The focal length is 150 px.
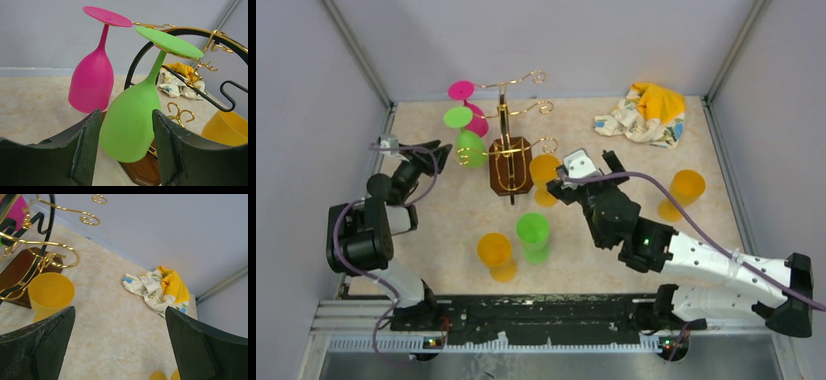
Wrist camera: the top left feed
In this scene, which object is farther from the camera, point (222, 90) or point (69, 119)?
point (69, 119)

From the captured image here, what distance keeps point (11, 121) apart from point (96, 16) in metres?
0.28

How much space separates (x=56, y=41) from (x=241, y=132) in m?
0.53

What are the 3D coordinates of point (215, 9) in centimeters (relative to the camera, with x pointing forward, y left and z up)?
(75.6, -45.3, 42.3)

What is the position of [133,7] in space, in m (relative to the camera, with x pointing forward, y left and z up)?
(0.509, -0.027, 0.292)

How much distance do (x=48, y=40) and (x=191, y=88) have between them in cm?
40.6

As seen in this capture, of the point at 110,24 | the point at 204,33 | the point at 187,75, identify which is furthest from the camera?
the point at 187,75

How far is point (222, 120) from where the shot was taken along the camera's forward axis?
0.29 metres

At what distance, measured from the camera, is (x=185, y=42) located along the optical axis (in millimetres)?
173

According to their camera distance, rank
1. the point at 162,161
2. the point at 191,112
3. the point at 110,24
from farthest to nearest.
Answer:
the point at 191,112 → the point at 110,24 → the point at 162,161

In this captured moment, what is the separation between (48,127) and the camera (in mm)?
329

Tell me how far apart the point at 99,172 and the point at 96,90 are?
0.531ft

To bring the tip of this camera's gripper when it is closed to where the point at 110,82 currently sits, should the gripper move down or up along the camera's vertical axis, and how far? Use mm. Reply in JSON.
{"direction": "up", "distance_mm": 40}

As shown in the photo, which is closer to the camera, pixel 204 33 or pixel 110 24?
pixel 110 24

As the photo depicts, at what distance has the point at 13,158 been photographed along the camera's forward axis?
0.04 m

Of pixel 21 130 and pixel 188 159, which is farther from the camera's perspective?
pixel 21 130

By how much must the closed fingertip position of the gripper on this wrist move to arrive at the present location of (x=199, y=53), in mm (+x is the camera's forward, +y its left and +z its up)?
(6, -76, 60)

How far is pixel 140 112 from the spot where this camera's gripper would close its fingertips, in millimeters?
42

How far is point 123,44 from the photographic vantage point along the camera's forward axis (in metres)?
0.59

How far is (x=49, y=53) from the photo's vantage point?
1.509 feet

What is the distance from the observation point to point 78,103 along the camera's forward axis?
279 mm

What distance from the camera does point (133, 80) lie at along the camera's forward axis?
0.64 meters

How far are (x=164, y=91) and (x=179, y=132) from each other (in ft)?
1.93

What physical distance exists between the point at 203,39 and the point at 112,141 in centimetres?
90.7

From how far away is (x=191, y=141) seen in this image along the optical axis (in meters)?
0.07

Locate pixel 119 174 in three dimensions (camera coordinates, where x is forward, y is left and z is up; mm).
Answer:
(304, 14, -164)

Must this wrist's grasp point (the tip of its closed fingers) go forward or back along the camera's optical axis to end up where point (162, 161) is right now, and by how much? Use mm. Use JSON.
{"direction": "back", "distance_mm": 44}
